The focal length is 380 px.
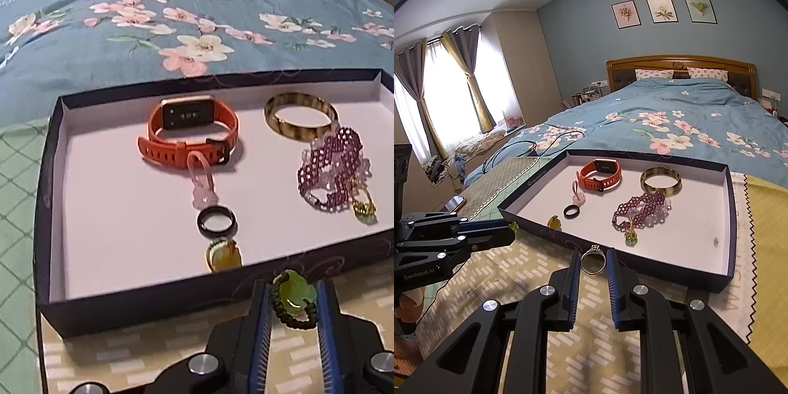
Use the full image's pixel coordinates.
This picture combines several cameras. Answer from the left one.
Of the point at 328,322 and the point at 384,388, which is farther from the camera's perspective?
the point at 328,322

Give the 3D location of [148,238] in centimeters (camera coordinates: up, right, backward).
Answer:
(-2.3, -2.8, -21.7)

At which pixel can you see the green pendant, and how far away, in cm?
(296, 300), 12.0 cm

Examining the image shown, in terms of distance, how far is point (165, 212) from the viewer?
9.11 inches

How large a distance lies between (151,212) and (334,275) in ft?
0.370

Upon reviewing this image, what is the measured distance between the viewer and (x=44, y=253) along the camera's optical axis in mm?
179

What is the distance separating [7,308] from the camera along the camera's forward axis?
0.183 metres

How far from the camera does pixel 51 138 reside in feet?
0.814

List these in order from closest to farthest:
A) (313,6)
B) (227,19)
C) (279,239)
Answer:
(279,239) < (227,19) < (313,6)

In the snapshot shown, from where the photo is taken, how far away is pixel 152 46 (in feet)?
1.773

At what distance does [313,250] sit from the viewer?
0.168 m

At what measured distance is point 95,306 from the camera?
158mm

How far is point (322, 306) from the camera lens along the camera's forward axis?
0.102 metres

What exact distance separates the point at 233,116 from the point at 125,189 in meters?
0.095

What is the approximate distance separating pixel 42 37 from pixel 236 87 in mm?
462

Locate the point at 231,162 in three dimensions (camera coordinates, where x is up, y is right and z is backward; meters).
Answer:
(0.024, 0.024, -0.264)

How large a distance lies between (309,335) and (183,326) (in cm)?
6.1
